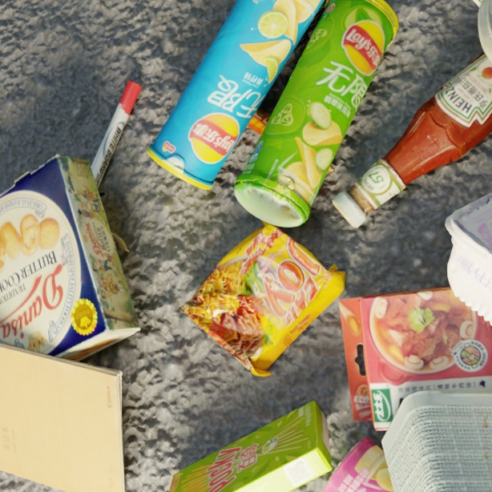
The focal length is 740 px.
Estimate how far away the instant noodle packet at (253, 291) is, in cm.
68.1
